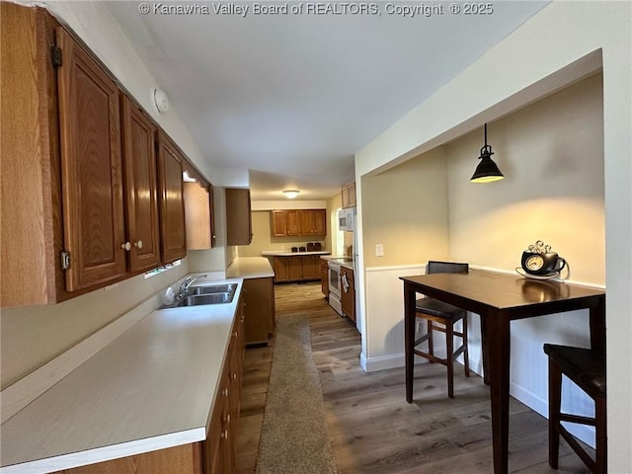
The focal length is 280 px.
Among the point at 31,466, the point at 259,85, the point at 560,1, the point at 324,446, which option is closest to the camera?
the point at 31,466

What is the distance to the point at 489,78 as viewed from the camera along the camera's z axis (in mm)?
1300

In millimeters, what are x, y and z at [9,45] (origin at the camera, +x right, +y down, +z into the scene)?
(-769, -479, 693)

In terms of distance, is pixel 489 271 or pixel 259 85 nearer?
pixel 259 85

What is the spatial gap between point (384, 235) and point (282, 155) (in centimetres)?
141

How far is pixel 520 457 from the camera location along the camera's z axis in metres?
1.71

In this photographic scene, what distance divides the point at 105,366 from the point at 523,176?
9.62 ft

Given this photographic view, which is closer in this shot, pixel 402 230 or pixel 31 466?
pixel 31 466

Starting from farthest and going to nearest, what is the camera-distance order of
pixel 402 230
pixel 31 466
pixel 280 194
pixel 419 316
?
pixel 280 194
pixel 402 230
pixel 419 316
pixel 31 466

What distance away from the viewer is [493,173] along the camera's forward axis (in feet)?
6.70

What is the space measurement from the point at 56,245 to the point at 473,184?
118 inches

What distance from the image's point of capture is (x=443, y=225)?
3.05 metres

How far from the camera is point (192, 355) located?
4.17 feet

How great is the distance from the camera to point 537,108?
206cm

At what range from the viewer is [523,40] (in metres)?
1.13

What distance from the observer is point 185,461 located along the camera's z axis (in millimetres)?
814

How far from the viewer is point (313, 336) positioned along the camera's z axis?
12.4ft

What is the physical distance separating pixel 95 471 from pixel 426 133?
213 centimetres

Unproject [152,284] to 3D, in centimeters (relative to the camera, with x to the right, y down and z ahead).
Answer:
(-125, 37, 212)

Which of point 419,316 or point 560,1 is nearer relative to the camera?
point 560,1

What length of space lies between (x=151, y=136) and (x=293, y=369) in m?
2.46

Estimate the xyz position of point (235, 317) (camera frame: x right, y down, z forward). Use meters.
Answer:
(-0.59, 0.59, 2.02)

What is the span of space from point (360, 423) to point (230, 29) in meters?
2.51
